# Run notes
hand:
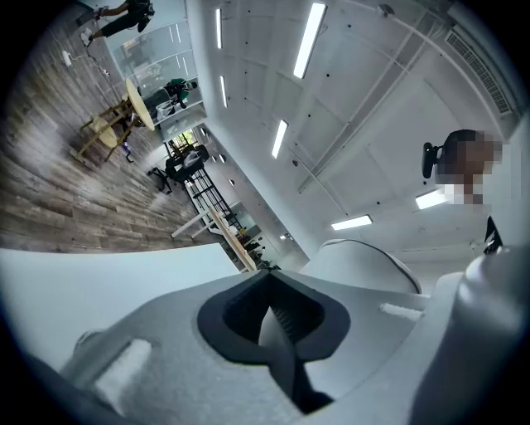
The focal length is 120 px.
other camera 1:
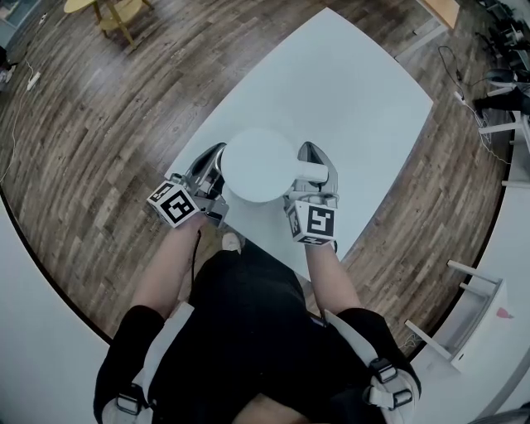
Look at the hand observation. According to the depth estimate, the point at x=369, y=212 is 2.28 m from the camera.
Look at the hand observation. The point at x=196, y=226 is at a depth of 2.74 m.
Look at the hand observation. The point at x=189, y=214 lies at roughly 2.82 m from the camera.
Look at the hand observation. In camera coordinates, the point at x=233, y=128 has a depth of 4.55 m.
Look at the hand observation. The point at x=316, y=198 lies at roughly 3.70 m from the camera.
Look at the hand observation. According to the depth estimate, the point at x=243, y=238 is 5.42 m from the camera.
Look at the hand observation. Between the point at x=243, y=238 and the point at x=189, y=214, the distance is 2.97 m.
